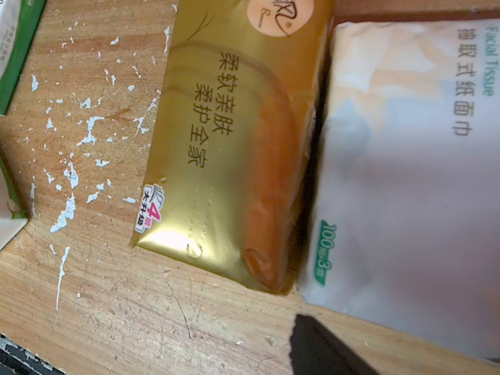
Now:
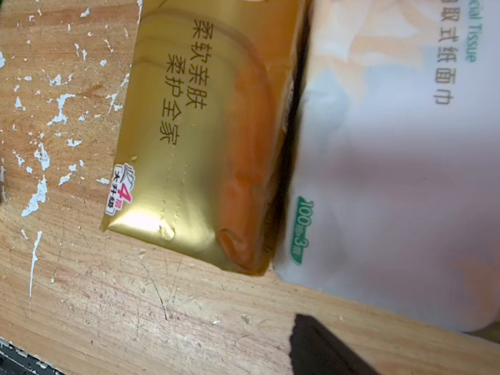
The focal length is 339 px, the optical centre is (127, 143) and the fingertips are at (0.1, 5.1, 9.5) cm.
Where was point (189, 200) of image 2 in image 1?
[216, 220]
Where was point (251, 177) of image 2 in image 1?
[275, 200]
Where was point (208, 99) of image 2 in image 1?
[234, 126]
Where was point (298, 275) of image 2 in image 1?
[322, 297]
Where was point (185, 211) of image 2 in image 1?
[212, 231]
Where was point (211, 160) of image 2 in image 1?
[237, 183]
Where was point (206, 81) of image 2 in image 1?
[232, 109]
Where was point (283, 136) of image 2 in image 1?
[306, 162]
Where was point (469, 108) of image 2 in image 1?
[488, 139]
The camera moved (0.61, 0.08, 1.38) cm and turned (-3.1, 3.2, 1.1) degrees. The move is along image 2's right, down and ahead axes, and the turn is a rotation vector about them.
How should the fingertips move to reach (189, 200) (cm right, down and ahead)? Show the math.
Match in image 1: (216, 220)
Lens distortion: small
With the camera's turn undone = (216, 220) rotated by (3.1, -3.2, -1.1) degrees = (196, 199)
Disparity in x = 196 − 189 = 7 px, too small to triangulate
Depth ≈ 15.5 cm
Right of the camera ≈ 2.9 cm
Down from the camera ≈ 2.4 cm
Offset = (right, down, depth) − fingertips = (2.9, 2.4, 15.5) − (0.1, 5.1, 9.5) = (2.8, -2.7, 6.0) cm
Is that point where the fingertips would close? no
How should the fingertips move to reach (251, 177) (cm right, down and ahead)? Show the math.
Match in image 1: (275, 200)
Lens distortion: small
With the camera's turn undone = (275, 200) rotated by (3.1, -3.2, -1.1) degrees = (253, 178)
Disparity in x = 253 − 251 = 2 px, too small to triangulate
Depth ≈ 15.1 cm
Right of the camera = (x − centre x) × depth / focal length = (251 − 127) × 15.1 / 339 = 5.5 cm
Down from the camera = (y − centre y) × depth / focal length = (177 − 143) × 15.1 / 339 = 1.5 cm
Offset = (right, down, depth) − fingertips = (5.5, 1.5, 15.1) − (0.1, 5.1, 9.5) = (5.4, -3.6, 5.6) cm
Is that point where the fingertips would close? no
